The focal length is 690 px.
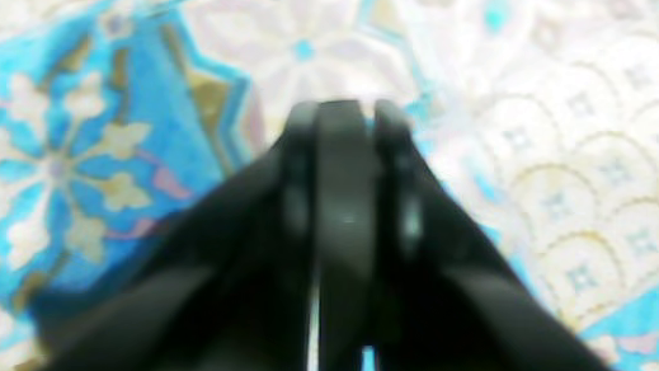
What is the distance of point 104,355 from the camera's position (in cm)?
7.0

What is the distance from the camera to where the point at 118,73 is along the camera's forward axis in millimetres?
228

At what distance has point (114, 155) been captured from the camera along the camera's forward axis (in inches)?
8.87

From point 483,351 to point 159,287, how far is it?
37 mm

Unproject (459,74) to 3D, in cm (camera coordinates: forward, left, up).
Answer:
(24.9, -4.7, 4.0)

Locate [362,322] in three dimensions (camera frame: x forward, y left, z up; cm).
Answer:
(9.6, -0.5, -1.9)

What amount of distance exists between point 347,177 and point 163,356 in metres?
0.04

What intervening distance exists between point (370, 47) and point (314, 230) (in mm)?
161

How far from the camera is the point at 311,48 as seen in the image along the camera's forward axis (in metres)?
0.24

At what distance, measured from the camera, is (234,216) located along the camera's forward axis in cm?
9.3

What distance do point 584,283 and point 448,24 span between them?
106 mm

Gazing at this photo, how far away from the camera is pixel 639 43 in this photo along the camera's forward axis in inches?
10.31

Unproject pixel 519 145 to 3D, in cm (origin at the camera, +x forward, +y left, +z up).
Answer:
(24.9, -6.9, 1.4)

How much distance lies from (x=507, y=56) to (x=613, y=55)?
1.70 inches

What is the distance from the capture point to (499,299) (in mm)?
78

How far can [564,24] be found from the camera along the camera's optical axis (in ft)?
0.84

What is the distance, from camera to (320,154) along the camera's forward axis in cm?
9.9
